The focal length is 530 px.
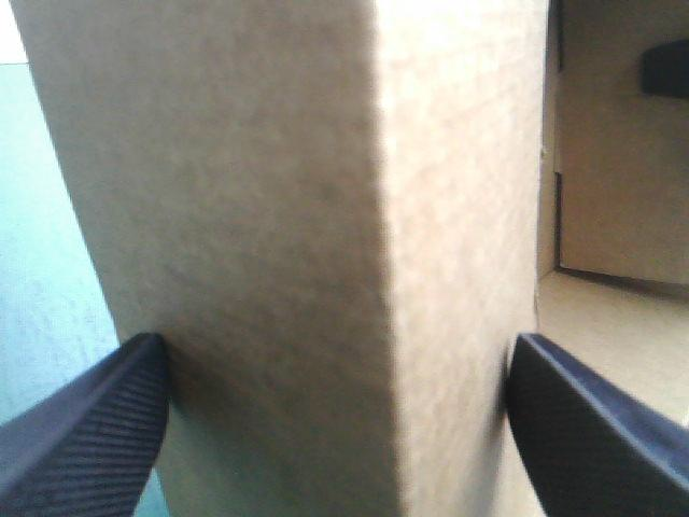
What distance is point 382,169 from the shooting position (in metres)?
0.059

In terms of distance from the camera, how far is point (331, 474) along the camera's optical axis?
86 mm

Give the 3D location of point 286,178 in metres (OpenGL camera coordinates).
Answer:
(-0.007, 0.007, -0.070)

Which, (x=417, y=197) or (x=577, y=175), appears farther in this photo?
(x=577, y=175)

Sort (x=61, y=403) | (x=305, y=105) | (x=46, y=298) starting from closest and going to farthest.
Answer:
(x=305, y=105) < (x=61, y=403) < (x=46, y=298)

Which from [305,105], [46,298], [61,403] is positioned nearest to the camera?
[305,105]

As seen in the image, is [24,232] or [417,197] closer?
[417,197]

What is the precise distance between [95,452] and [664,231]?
0.300m

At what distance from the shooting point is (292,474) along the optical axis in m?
0.095

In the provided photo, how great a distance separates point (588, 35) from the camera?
0.974 feet

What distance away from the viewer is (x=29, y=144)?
47.4cm

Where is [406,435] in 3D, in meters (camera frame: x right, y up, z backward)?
(0.009, -0.027, -0.072)

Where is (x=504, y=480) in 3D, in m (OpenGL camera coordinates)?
(0.040, -0.060, -0.130)

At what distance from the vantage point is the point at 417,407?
0.241ft

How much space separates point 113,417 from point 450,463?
58 millimetres

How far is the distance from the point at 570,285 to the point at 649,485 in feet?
0.850

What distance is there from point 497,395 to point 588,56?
0.815ft

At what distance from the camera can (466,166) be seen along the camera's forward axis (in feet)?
0.274

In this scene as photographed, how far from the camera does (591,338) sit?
0.828 ft

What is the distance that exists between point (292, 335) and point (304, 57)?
0.041 meters

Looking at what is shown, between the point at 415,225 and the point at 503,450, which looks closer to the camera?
the point at 415,225

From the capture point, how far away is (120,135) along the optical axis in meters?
0.101
